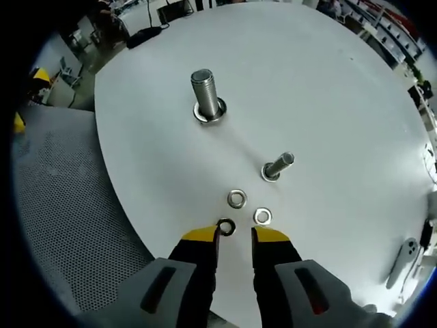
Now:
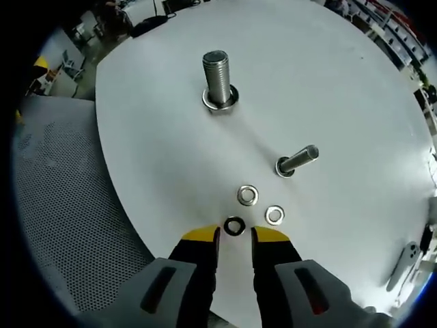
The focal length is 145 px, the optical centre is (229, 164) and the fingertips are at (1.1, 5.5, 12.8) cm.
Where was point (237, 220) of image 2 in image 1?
[228, 221]
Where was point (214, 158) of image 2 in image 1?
[205, 166]
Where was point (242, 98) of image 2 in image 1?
[230, 109]
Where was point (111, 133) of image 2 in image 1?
[111, 142]
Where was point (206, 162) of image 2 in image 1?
[198, 169]
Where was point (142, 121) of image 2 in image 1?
[139, 132]
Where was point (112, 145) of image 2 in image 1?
[112, 154]
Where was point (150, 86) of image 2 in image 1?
[146, 98]
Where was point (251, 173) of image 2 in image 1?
[240, 178]
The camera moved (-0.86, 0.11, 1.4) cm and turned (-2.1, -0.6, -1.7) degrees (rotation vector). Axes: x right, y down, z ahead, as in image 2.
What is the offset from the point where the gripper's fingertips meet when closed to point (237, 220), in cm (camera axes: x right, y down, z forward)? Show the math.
In image 1: (228, 221)
Lens distortion: small
Corrected for the turn = (228, 221) rotated by (2.1, 0.6, 1.7) degrees = (228, 215)
Disparity in x = 228 − 237 = -9 px, too small to triangulate
Depth by eye ≈ 12.5 cm
Right of the camera ≈ 0.8 cm
Down from the camera ≈ 5.1 cm
Offset = (right, down, depth) − fingertips = (0.8, 5.1, 12.5) − (1.1, 5.5, 12.8) = (-0.3, -0.4, -0.3) cm
Is that point where the fingertips would close? yes
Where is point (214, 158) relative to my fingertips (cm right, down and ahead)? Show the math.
In image 1: (205, 166)
Lens distortion: small
Corrected for the turn = (205, 166) rotated by (2.1, 0.6, 1.7) degrees = (207, 160)
Disparity in x = 207 − 214 = -7 px, too small to triangulate
Depth by eye ≈ 13.7 cm
Right of the camera = (x − centre x) × depth / focal length = (214 − 229) × 13.7 / 145 = -1.4 cm
Down from the camera = (y − centre y) × depth / focal length = (158 − 164) × 13.7 / 145 = -0.6 cm
Offset = (right, down, depth) − fingertips = (-1.4, -0.6, 13.7) − (1.1, 5.5, 12.8) = (-2.5, -6.1, 0.9) cm
Is that point where the fingertips would close? no
